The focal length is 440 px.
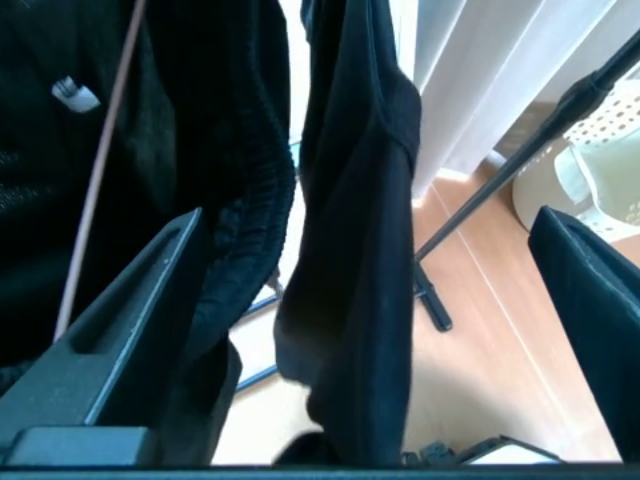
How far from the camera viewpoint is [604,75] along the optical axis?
0.375 meters

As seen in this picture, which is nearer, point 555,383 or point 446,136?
point 446,136

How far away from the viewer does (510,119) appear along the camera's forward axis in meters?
0.918

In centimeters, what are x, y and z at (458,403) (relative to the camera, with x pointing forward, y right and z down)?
(109.6, 35.6, 42.1)

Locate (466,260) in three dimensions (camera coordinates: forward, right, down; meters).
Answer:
(1.213, 0.416, 0.058)

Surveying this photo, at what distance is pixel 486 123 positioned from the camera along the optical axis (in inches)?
35.85

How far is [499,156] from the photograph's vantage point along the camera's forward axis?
1241mm

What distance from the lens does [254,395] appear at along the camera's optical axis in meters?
1.096

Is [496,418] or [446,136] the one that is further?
[496,418]

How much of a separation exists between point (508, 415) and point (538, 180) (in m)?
0.608

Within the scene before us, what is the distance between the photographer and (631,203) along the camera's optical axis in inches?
44.73

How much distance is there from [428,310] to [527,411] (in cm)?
35.9

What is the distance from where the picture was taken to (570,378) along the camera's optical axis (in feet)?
3.652

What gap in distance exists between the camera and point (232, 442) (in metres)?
1.062

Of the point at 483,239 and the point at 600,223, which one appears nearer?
the point at 600,223

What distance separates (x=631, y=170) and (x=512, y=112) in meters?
0.520

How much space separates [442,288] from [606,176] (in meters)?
0.565

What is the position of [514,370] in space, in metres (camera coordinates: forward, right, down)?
(1.121, 0.516, 0.345)

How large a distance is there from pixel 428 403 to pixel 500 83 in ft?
2.557

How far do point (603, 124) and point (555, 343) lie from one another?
0.601 m

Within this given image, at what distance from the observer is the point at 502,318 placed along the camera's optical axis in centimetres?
116.3
